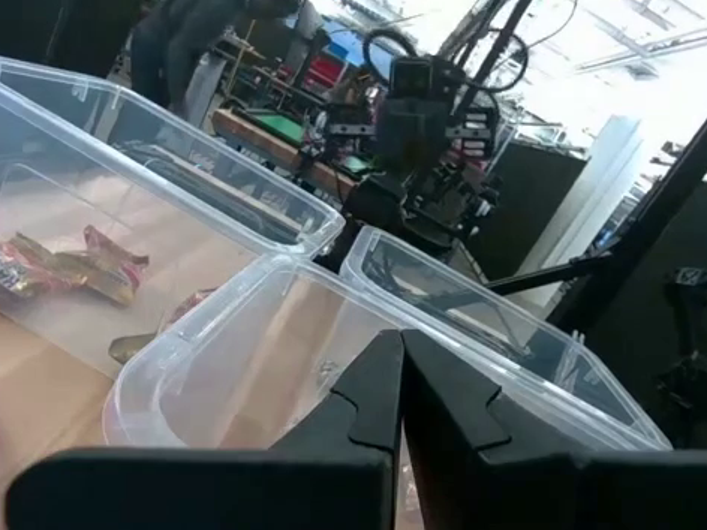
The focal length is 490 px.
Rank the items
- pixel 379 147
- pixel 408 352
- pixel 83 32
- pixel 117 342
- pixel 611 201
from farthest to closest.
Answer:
pixel 611 201, pixel 83 32, pixel 379 147, pixel 117 342, pixel 408 352

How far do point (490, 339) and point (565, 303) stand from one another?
1.069 feet

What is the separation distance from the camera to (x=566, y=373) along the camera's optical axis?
1.607ft

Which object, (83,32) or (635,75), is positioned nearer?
(83,32)

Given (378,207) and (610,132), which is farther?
(610,132)

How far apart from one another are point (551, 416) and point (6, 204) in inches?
14.55

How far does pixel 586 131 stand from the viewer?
450.9 centimetres

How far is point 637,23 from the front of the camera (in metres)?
4.063

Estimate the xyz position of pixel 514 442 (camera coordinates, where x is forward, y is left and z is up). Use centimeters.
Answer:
(5.9, -2.0, -2.2)

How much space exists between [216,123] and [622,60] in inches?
159.75

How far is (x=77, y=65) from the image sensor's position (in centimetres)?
291.3

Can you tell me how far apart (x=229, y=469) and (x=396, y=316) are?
0.287m

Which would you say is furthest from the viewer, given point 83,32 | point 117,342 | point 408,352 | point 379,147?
point 83,32

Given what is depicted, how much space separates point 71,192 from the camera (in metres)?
0.287

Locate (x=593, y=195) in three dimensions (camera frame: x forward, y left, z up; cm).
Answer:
(432.8, -216.8, 62.7)

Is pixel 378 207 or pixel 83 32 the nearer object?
pixel 378 207

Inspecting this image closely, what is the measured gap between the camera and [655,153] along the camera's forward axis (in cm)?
401.0

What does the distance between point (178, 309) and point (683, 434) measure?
2.811 feet

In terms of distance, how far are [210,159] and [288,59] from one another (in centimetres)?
349.6

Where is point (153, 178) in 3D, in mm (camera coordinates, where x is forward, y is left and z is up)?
(271, 111, 48)

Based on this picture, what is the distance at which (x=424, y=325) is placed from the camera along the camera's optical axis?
0.314 m

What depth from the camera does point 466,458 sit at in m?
0.061

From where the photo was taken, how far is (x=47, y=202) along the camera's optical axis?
0.293m
